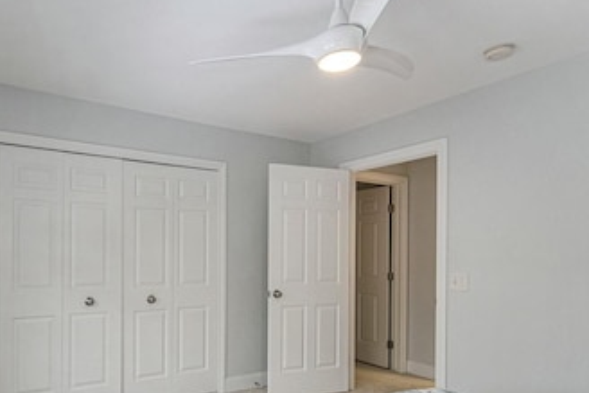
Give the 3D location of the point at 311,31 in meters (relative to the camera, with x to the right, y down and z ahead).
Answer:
(0.03, -0.82, 2.31)

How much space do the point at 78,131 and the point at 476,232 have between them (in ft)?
9.57

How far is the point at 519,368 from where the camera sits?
2842 mm

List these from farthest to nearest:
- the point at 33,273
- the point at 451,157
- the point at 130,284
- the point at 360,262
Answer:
the point at 360,262 → the point at 451,157 → the point at 130,284 → the point at 33,273

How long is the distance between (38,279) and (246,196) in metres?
1.95

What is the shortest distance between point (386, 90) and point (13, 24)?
2.41 metres

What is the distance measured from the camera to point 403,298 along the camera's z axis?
4811mm

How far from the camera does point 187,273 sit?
127 inches

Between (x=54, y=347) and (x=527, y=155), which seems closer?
(x=54, y=347)

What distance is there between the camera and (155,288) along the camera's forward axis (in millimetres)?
3003

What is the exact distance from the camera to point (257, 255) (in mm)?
3724

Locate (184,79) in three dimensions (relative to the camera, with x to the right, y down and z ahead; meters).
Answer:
(-0.77, -0.75, 2.68)

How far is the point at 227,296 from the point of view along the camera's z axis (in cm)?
344

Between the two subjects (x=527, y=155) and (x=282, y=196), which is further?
(x=282, y=196)

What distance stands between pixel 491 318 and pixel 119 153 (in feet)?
9.40

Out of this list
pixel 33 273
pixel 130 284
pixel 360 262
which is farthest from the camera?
pixel 360 262

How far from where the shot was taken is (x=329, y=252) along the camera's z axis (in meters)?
3.79

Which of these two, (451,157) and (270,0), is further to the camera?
(451,157)

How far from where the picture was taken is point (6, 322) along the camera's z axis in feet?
7.18

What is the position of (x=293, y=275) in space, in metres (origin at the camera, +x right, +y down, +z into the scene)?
(-0.06, 0.71, 3.55)

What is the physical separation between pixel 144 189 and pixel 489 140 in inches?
96.1

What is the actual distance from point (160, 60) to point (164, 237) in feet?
4.51

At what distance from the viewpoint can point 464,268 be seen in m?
3.20
